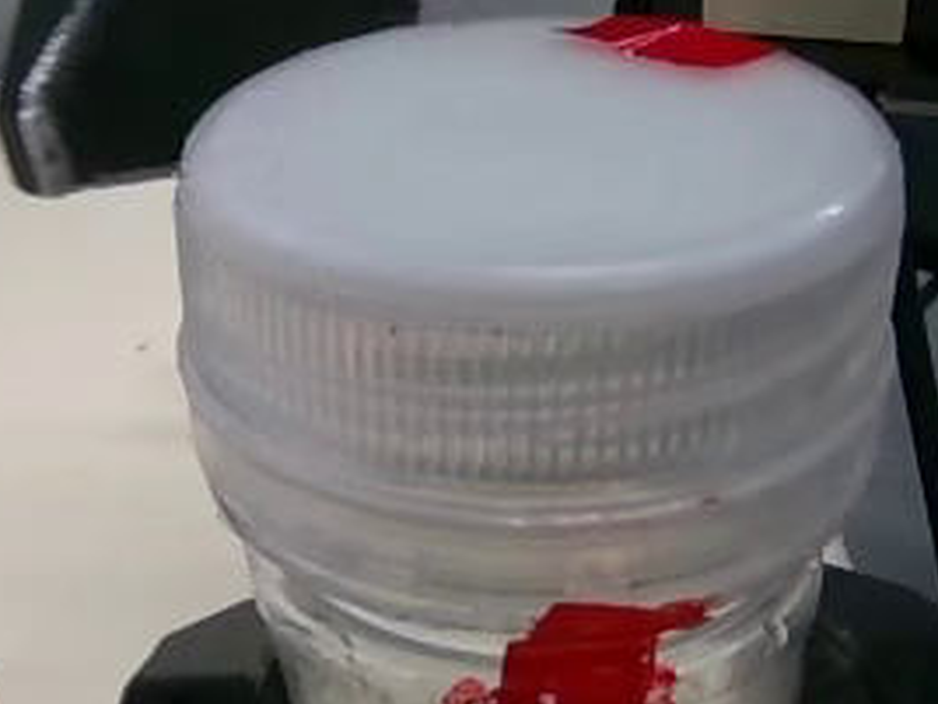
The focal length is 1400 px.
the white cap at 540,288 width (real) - 33 mm
